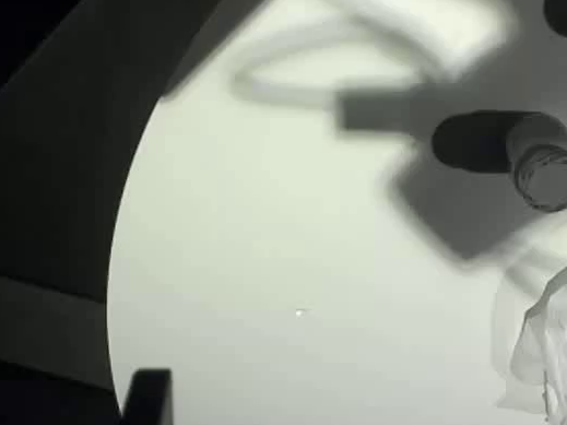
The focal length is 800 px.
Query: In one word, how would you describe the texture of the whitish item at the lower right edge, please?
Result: Wrinkled
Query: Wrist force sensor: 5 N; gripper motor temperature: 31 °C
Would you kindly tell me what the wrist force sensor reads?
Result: The wrist force sensor reads 5 N.
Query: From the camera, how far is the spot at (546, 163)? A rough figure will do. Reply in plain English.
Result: 53 cm or so.
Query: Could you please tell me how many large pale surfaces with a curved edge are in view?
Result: Just one.
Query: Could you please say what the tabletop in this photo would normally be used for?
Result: It is normally used for putting things on.
